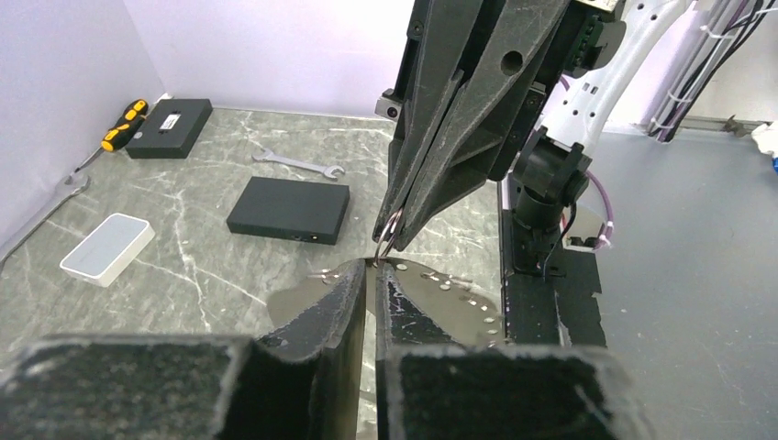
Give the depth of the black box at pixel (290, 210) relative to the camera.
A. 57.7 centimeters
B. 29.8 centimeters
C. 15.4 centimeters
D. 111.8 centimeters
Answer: A
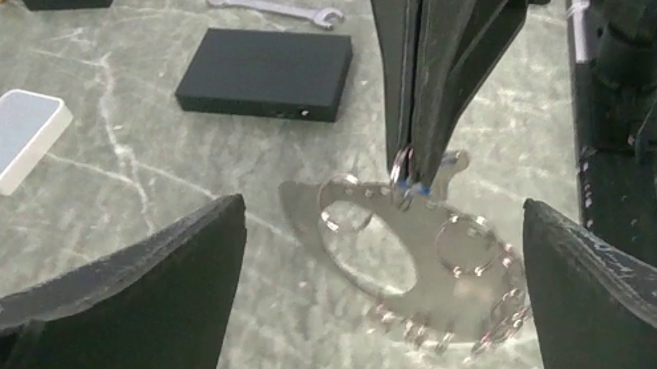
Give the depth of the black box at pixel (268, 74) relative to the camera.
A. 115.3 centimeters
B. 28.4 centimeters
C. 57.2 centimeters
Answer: C
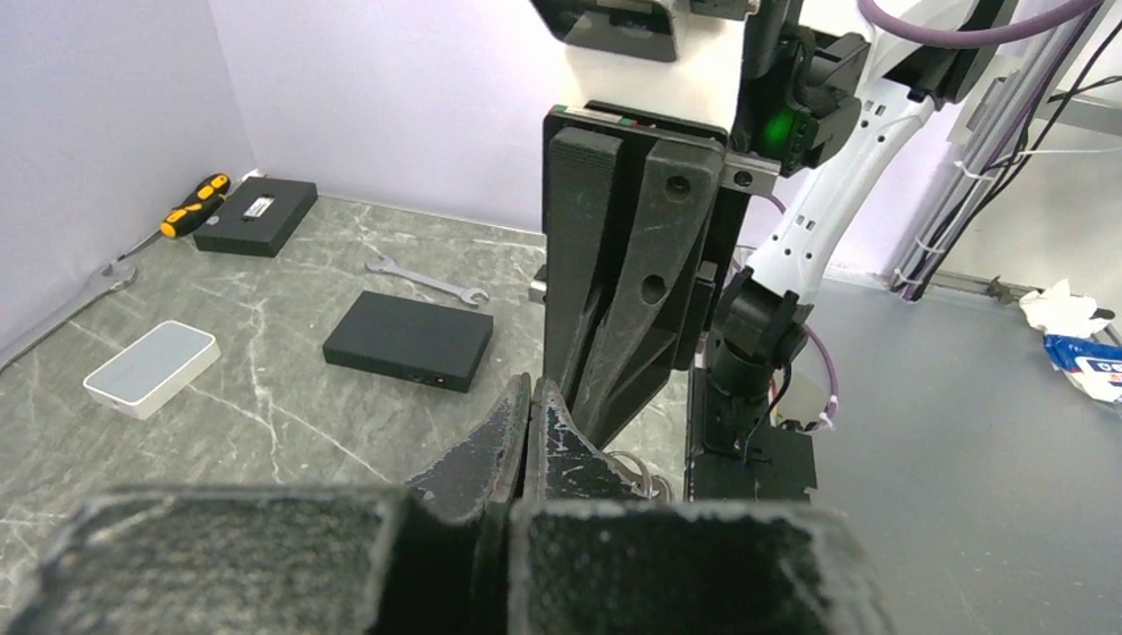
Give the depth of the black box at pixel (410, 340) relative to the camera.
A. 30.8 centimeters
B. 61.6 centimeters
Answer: B
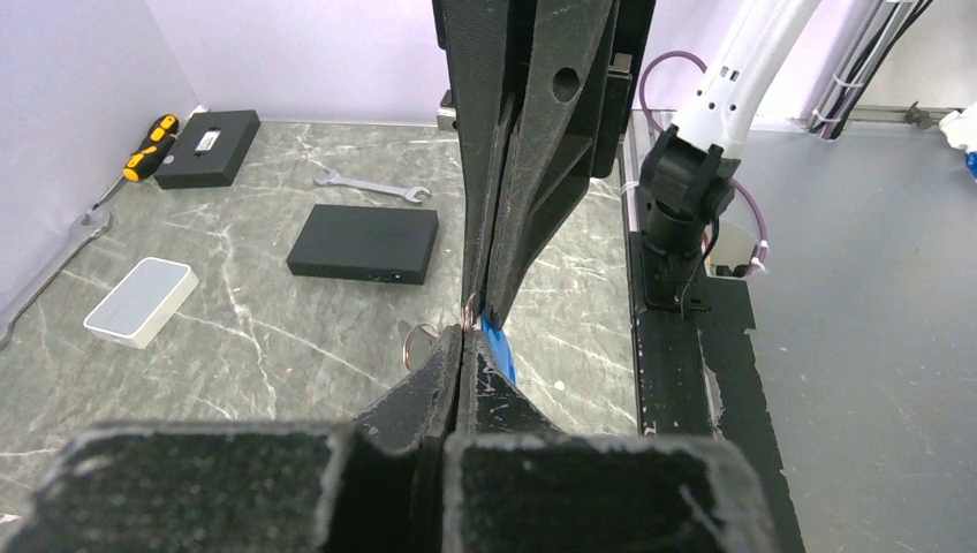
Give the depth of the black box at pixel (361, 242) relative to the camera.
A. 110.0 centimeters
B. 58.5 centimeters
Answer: B
